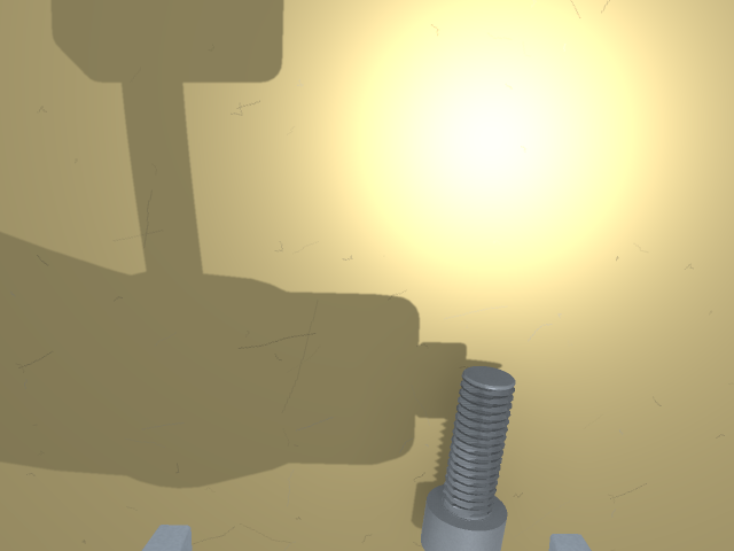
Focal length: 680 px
How far off is the bolt at <473, 468> from point <242, 369>? Measure in cm.
Answer: 9.5 centimeters.
Looking at this photo, what's the depth of point <424, 108>? Measure in cm.
Answer: 23.9 centimeters.
What distance is the bolt at <473, 468> from the camera at? Measure in cm.
Answer: 24.6 centimeters.
In this picture, how far from the camera is point <354, 118>? Measure in cm.
Answer: 24.0 centimeters.
How far does point <242, 369> lie from the point of view of this shot? Measure in cm.
Answer: 26.5 centimeters.
How far away from the viewer does point <536, 178> sit? Measure in cm.
Answer: 24.4 centimeters.
What is the distance between the camera and point <242, 152>? Measure in cm.
Answer: 24.4 centimeters.
How far into the scene is point <732, 375>, counting from the camera? Measure in cm.
Answer: 26.1 centimeters.
